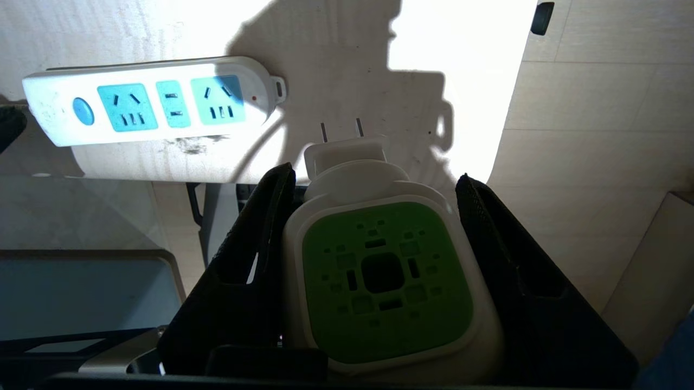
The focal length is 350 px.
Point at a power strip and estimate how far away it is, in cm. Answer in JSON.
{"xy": [210, 96], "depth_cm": 24.8}
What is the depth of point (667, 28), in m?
0.927
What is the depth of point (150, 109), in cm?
25.2
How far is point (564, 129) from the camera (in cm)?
106.7
